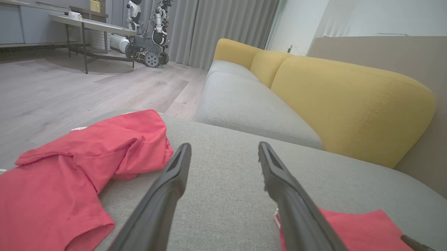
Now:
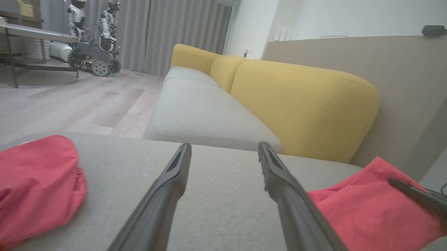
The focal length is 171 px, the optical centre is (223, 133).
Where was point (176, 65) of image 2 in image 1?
[218, 58]
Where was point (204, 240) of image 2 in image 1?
[255, 198]
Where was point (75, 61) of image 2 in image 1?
[131, 52]
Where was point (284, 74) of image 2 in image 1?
[331, 72]
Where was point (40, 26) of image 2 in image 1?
[105, 21]
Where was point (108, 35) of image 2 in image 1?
[160, 30]
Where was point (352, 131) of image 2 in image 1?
[400, 136]
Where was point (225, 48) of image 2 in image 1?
[268, 43]
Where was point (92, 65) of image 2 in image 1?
[145, 56]
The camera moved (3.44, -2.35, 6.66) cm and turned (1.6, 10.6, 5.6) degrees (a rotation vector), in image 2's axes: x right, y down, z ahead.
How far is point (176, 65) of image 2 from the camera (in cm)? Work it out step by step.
Same point in image 1: (218, 58)
Lens distortion: small
Without the rotation = (218, 58) rotated by (-1.6, -10.6, -5.6) degrees = (179, 64)
Shift in x = 179 - 176 = 3 px, too small to triangulate
Estimated depth ≈ 257.6 cm
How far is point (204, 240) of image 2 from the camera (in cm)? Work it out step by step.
Same point in image 1: (255, 198)
Lens distortion: small
Without the rotation = (255, 198) rotated by (-1.6, -10.6, -5.6) degrees = (230, 200)
Shift in y = 200 - 240 = -40 px
Pixels from centre = 200 - 133 = 67 px
Depth = (focal length * move down - pixels from centre * move ahead) / shift = (171 * (-2.35) - 67 * 6.66) / (-40) = (-401.85 - 446.22) / (-40) = -848.07 / (-40) = 21.2 cm
